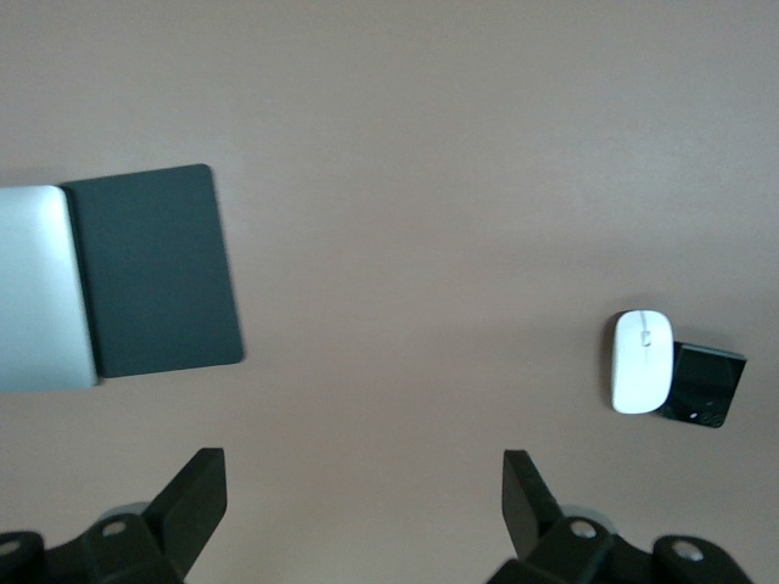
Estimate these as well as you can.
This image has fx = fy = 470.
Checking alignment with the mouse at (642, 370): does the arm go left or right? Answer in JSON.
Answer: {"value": "right"}
